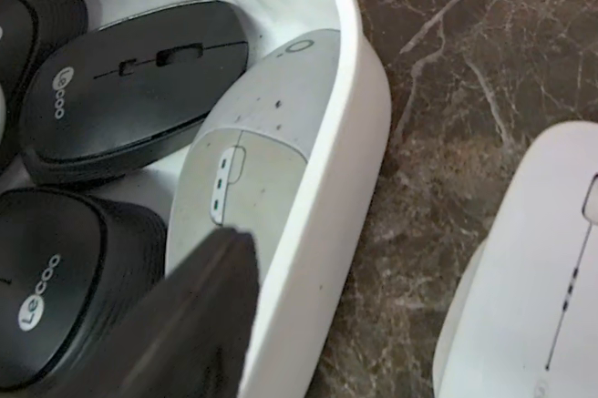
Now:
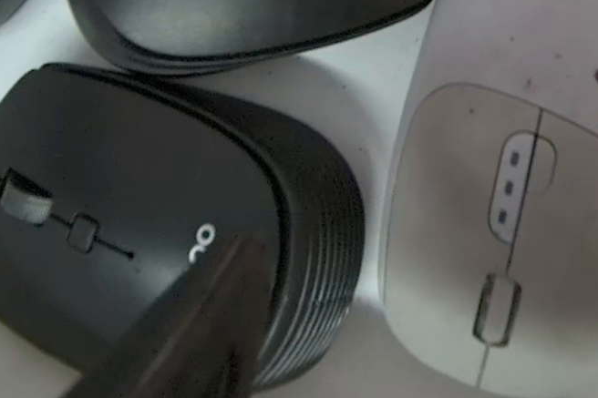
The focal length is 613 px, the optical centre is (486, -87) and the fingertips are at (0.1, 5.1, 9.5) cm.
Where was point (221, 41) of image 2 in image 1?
[91, 145]
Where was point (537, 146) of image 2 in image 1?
[236, 153]
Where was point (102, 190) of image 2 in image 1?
[4, 248]
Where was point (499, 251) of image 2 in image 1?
[214, 230]
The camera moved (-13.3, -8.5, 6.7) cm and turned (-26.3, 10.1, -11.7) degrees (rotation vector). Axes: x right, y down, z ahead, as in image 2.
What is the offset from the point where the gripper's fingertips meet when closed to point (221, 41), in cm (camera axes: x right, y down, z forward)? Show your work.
Same point in image 1: (91, 145)
Lens distortion: small
With the camera's turn undone = (91, 145) rotated by (26.3, -10.1, 11.7) degrees = (-79, -239)
Disparity in x = -79 - 221 = -300 px
Pixels from centre = -79 - 486 = -565 px
Depth = (focal length * move right - pixels from centre * move ahead) / disparity = (613 * (-13.3) - (-565) * 6.7) / (-300) = (-8152.9 - (-3785.5)) / (-300) = -4367.4 / (-300) = 14.6 cm
Right of the camera ~ -6.3 cm
Down from the camera ~ 2.8 cm
Offset = (right, down, depth) - fingertips = (-6.3, 2.8, 14.6) - (0.1, 5.1, 9.5) = (-6.4, -2.3, 5.1) cm
Between the fingers? no
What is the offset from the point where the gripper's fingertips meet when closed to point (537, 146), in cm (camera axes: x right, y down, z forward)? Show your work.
Same point in image 1: (236, 153)
Lens distortion: small
With the camera's turn undone = (236, 153) rotated by (26.3, -10.1, 11.7) degrees = (98, -199)
Disparity in x = 98 - 537 = -439 px
Pixels from centre = 98 - 486 = -388 px
Depth = (focal length * move right - pixels from centre * move ahead) / disparity = (613 * (-13.3) - (-388) * 6.7) / (-439) = (-8152.9 - (-2599.6)) / (-439) = -5553.3 / (-439) = 12.6 cm
Right of the camera ~ 1.1 cm
Down from the camera ~ 4.5 cm
Offset = (right, down, depth) - fingertips = (1.1, 4.5, 12.6) - (0.1, 5.1, 9.5) = (1.0, -0.6, 3.1) cm
Between the fingers? no
